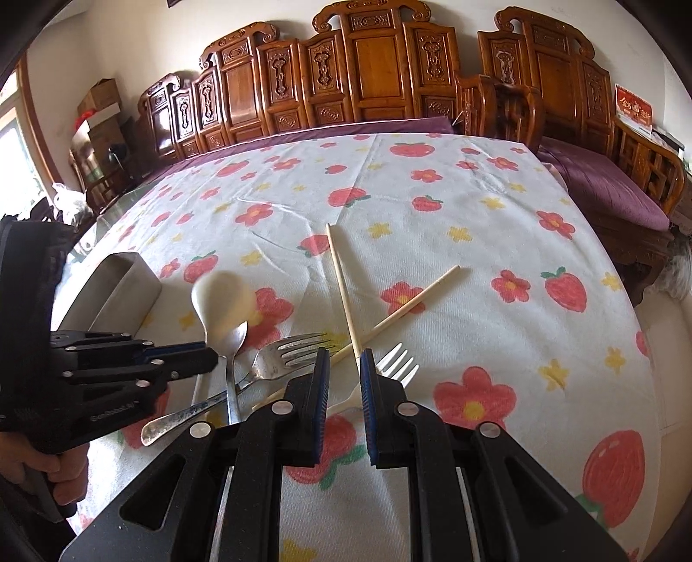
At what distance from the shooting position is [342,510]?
0.112m

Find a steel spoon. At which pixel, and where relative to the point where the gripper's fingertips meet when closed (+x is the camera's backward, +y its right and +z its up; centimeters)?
(232, 363), offset (-5.7, -8.6, -1.8)

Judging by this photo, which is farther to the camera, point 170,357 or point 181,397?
point 181,397

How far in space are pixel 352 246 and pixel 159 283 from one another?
0.772 ft

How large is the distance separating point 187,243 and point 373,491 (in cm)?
36.5

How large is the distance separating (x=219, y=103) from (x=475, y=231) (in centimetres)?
151.9

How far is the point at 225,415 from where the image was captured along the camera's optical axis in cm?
16.1

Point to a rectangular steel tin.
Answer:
(113,291)

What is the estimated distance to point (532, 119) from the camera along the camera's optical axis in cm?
41.0

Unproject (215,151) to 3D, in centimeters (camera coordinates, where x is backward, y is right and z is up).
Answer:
(-119.5, -71.0, 77.6)

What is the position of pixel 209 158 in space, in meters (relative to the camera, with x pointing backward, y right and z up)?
(-1.104, -0.685, 0.677)

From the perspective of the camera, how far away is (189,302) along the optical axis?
0.243 meters

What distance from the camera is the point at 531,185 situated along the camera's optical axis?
0.957 ft

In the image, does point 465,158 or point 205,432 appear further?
point 465,158

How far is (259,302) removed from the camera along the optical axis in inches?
8.89

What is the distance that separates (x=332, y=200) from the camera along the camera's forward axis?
322 millimetres

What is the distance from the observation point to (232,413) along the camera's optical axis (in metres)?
0.156

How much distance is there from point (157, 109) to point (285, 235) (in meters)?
1.875

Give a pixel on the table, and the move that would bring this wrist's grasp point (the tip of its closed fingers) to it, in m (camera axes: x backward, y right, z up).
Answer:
[454, 208], offset (-0.144, 0.124, 0.131)

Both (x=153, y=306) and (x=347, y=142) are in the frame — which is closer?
(x=153, y=306)
